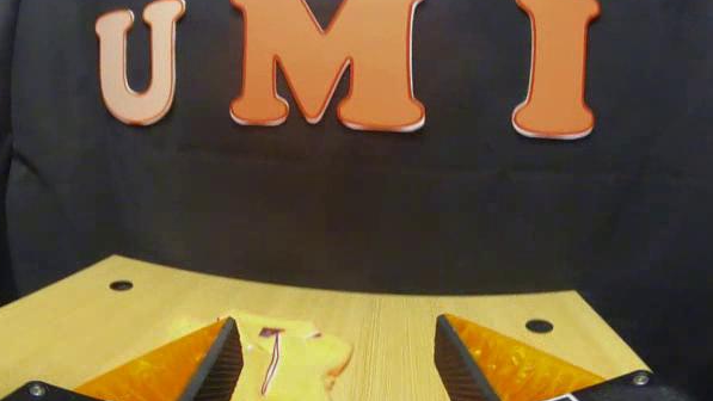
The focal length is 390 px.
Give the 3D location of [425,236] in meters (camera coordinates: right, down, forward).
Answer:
(0.129, 0.078, 0.705)

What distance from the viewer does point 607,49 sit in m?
0.523

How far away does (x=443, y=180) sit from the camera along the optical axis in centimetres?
65.8

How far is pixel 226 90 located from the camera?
2.156 ft

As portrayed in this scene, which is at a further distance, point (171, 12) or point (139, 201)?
point (139, 201)

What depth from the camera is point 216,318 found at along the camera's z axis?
610 millimetres

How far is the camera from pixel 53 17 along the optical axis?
2.062 ft

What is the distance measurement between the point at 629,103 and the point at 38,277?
136.6 centimetres

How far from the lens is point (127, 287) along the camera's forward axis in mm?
680

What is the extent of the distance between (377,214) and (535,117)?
34.1 cm

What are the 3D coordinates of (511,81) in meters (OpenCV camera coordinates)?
(0.263, -0.216, 0.575)

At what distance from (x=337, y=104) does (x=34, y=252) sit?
84.1 cm

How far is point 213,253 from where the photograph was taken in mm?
794

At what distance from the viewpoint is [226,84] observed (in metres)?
0.652

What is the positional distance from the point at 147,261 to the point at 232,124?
0.460m

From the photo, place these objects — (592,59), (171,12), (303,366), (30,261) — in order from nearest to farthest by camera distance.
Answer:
(303,366) < (592,59) < (171,12) < (30,261)

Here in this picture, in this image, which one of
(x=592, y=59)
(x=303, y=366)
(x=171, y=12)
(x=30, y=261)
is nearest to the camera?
(x=303, y=366)

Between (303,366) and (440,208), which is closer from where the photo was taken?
(303,366)

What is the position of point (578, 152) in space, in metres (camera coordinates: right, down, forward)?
(0.399, -0.085, 0.601)

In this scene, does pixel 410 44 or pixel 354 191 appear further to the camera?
pixel 354 191

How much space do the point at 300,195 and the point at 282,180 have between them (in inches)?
1.78

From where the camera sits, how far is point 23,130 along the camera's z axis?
663 mm

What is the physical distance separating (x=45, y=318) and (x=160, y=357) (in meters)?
0.640
